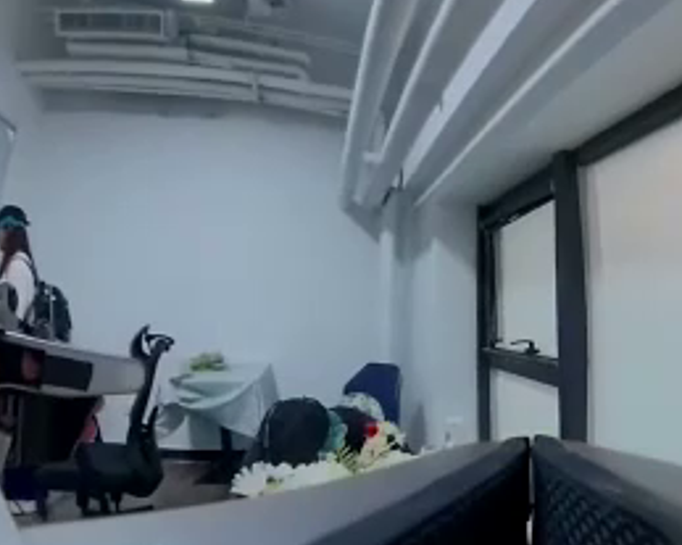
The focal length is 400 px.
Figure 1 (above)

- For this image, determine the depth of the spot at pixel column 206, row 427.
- Roughly 2.85 meters from the viewpoint.
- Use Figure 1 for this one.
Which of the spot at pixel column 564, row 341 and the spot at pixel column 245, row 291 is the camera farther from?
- The spot at pixel column 245, row 291 is more distant.
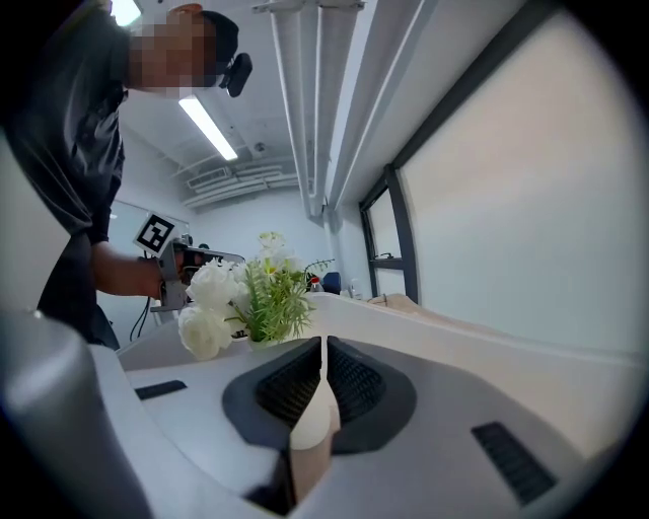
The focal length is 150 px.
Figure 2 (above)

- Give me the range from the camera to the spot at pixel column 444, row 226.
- It's about 0.78 meters away.
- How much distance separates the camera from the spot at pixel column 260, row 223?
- The camera is 2.92 meters from the spot at pixel column 260, row 223.
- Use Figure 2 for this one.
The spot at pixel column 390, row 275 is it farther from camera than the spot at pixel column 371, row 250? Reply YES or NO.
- NO
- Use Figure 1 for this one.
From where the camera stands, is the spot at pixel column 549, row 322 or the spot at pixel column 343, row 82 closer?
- The spot at pixel column 549, row 322 is in front.
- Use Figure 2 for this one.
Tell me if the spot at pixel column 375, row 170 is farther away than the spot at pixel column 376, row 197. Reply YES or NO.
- NO
